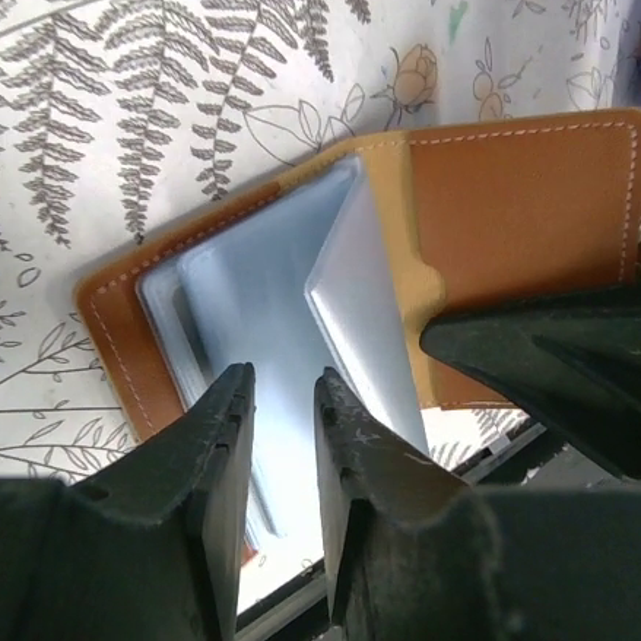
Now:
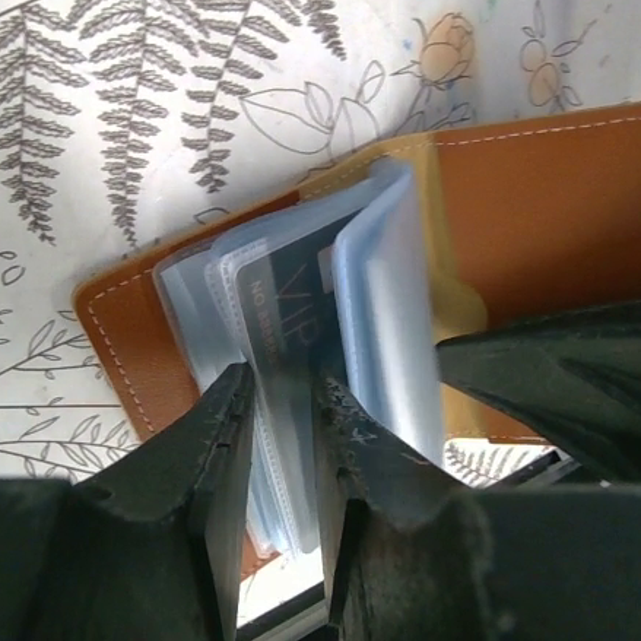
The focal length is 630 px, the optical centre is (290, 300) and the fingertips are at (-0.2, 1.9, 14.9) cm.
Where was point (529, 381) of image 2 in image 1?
[506, 356]
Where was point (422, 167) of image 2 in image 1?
[396, 163]
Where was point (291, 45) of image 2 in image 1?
[288, 66]
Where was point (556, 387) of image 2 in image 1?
[528, 361]
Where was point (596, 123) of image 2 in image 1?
[555, 128]
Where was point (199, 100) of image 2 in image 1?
[207, 112]
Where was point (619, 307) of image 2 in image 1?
[586, 293]
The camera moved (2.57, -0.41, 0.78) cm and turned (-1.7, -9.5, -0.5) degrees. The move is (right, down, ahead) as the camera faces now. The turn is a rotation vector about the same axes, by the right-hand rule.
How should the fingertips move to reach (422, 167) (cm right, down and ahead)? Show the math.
In image 1: (396, 163)
Lens distortion: small
With the camera's turn undone = (396, 163) rotated by (1.7, 9.5, 0.5) degrees = (510, 138)
Parallax in x = 510 - 422 = 88 px
Pixels from centre = 510 - 290 = 220 px
Depth = (focal length * move right - pixels from centre * move ahead) / parallax = (630 * 2.57 - 220 * 0.78) / 88 = (1619.1 - 171.6) / 88 = 1447.5 / 88 = 16.4 cm
Right of the camera = (x - centre x) * depth / focal length = (422 - 290) * 16.4 / 630 = 3.4 cm
Down from the camera = (y - centre y) * depth / focal length = (167 - 300) * 16.4 / 630 = -3.5 cm
From the fingertips = (right, down, depth) - fingertips = (3.4, -3.5, 16.4) - (-0.2, 1.9, 14.9) = (3.6, -5.4, 1.5) cm
Between the fingers? no
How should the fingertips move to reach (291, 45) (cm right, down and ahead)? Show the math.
In image 1: (288, 66)
Lens distortion: small
With the camera's turn undone = (288, 66) rotated by (1.7, 9.5, 0.5) degrees = (396, 42)
Parallax in x = 396 - 291 = 105 px
Pixels from centre = 396 - 290 = 106 px
Depth = (focal length * move right - pixels from centre * move ahead) / parallax = (630 * 2.57 - 106 * 0.78) / 105 = (1619.1 - 82.68) / 105 = 1536.42 / 105 = 14.6 cm
Right of the camera = (x - centre x) * depth / focal length = (291 - 290) * 14.6 / 630 = 0.0 cm
Down from the camera = (y - centre y) * depth / focal length = (45 - 300) * 14.6 / 630 = -5.9 cm
From the fingertips = (right, down, depth) - fingertips = (0.0, -5.9, 14.6) - (-0.2, 1.9, 14.9) = (0.2, -7.8, -0.3) cm
Between the fingers? no
